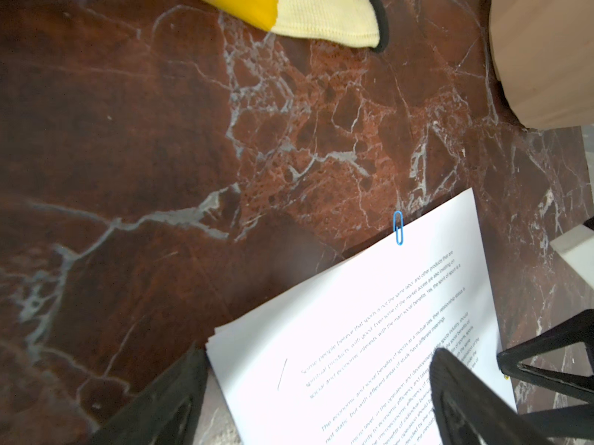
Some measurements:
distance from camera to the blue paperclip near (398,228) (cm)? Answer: 15.8 cm
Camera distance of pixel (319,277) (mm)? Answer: 128 mm
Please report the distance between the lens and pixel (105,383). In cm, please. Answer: 9.1 cm
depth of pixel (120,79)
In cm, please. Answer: 9.6 cm
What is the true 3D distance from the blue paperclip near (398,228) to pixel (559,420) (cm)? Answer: 13.4 cm
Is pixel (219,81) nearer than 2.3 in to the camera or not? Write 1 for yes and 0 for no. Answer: 0
